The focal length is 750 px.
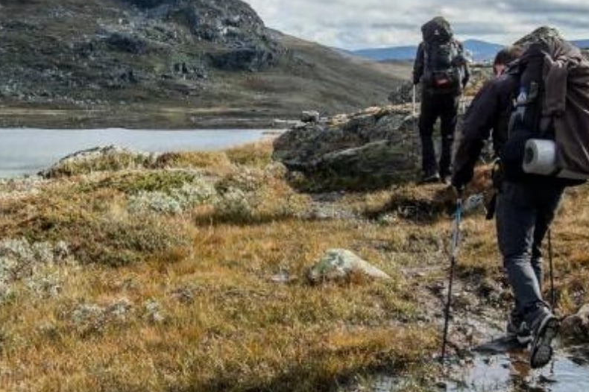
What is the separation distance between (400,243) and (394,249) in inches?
13.9

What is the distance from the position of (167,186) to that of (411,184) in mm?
6476

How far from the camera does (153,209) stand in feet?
54.2

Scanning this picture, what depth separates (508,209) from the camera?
8200 mm

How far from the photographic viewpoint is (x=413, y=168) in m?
21.6

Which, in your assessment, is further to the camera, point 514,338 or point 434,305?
point 434,305

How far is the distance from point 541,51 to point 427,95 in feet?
35.1

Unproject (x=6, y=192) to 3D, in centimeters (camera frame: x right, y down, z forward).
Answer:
(-872, -10, 2217)

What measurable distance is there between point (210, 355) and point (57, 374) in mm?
1581

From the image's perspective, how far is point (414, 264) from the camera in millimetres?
13043

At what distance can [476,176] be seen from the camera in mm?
18728

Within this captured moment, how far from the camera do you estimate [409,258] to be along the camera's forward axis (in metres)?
13.4

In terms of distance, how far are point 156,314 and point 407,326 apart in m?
3.14

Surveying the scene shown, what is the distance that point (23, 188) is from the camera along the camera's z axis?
75.5ft

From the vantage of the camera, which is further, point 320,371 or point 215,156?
point 215,156

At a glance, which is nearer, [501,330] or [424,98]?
[501,330]

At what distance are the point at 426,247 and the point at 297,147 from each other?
13278mm

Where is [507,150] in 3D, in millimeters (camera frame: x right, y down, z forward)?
(2185, -478, 7915)

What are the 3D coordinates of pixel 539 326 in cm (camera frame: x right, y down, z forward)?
(238, 127, 759)

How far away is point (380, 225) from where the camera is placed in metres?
16.3

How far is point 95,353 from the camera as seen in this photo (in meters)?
8.17

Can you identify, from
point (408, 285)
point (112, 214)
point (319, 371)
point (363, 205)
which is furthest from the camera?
point (363, 205)

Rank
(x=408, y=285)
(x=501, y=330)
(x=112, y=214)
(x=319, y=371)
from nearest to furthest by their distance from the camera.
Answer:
(x=319, y=371), (x=501, y=330), (x=408, y=285), (x=112, y=214)
